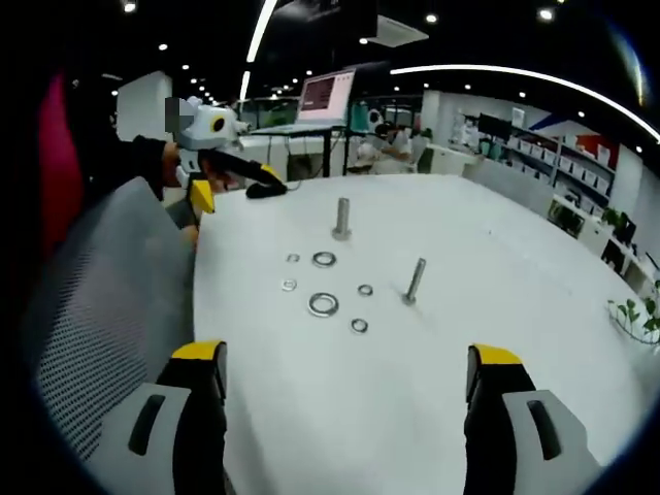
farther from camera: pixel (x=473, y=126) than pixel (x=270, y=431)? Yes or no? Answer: Yes.
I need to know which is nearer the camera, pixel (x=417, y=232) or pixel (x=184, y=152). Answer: Pixel (x=184, y=152).
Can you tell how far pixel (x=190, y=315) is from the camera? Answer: 8.6 inches.
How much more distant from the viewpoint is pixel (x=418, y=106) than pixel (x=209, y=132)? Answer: 151.3 inches.
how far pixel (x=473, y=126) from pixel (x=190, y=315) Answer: 202.8 inches.
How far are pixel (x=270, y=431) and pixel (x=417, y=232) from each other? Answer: 15.5 inches.
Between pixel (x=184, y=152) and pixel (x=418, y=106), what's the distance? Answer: 215.3 inches.
